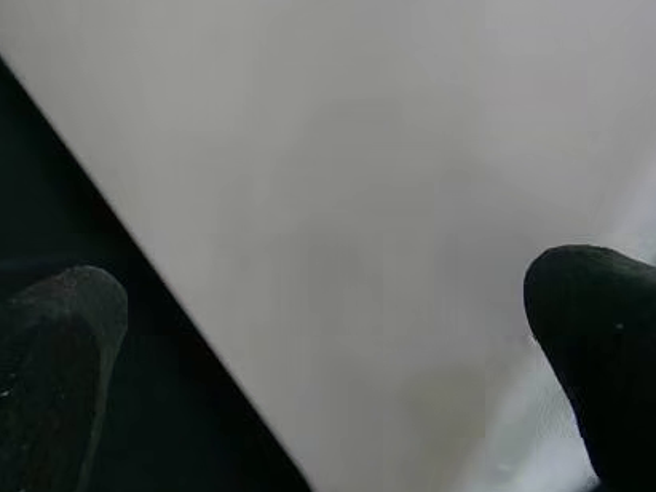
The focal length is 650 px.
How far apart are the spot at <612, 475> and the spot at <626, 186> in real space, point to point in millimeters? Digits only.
63
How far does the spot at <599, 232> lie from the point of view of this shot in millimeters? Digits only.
132
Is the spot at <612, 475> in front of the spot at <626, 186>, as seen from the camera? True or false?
true
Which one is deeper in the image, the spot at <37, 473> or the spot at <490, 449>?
spot at <490, 449>
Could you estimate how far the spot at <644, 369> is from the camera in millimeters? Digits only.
78
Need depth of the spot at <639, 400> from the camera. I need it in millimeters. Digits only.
78
